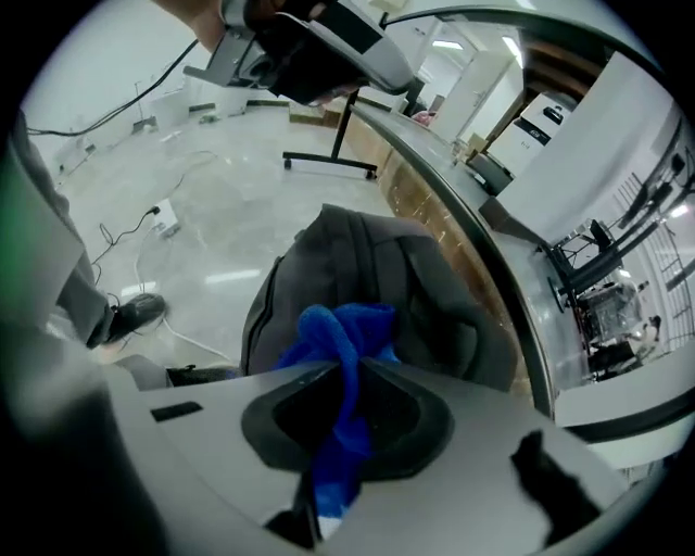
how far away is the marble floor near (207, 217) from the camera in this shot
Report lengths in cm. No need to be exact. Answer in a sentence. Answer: The distance from the camera to the marble floor near (207, 217) is 50 centimetres.
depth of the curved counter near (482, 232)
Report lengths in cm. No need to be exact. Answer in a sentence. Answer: Along the camera's viewing axis, the curved counter near (482, 232) is 23 centimetres out.
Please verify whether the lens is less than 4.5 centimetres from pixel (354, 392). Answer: nope
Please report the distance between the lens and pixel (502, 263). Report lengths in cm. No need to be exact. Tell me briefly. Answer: Measured from the camera, pixel (502, 263) is 20 centimetres away.
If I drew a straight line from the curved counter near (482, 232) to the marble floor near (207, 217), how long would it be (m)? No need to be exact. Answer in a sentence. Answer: In the real scene, the curved counter near (482, 232) and the marble floor near (207, 217) are separated by 0.85 metres, point to point.
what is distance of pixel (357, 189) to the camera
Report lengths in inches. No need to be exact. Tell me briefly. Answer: In camera coordinates, pixel (357, 189) has a depth of 34 inches.
